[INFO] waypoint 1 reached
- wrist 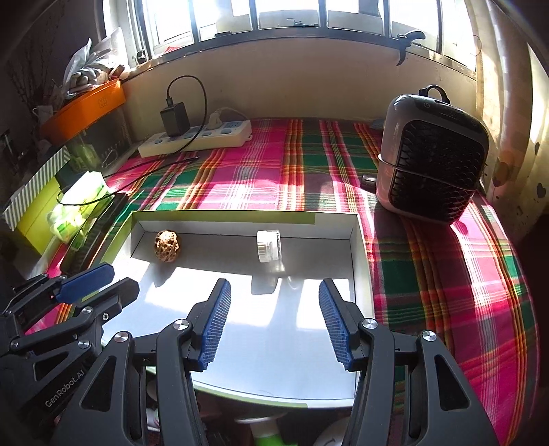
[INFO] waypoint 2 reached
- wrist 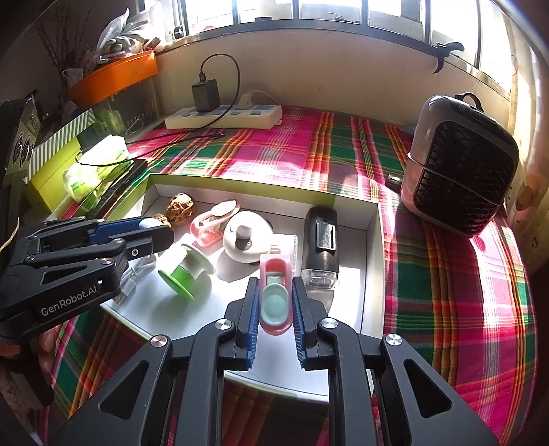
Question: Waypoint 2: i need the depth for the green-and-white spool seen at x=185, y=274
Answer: Maybe 13.5 centimeters.

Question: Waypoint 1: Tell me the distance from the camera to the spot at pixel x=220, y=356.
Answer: The depth is 13.5 centimeters.

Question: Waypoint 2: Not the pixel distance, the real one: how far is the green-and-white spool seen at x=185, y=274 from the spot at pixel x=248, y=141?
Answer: That's roughly 24.2 centimeters.

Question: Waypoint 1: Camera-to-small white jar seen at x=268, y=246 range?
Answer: The camera is 16.8 centimeters from the small white jar seen at x=268, y=246.

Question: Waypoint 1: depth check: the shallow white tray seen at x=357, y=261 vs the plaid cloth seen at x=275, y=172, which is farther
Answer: I'd go with the plaid cloth.

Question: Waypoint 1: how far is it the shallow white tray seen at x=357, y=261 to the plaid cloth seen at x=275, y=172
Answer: roughly 17.6 centimeters

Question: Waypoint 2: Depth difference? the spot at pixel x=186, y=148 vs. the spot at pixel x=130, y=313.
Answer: Something like 17.9 centimeters.

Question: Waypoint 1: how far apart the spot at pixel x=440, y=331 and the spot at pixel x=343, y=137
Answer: About 34.7 centimeters apart.

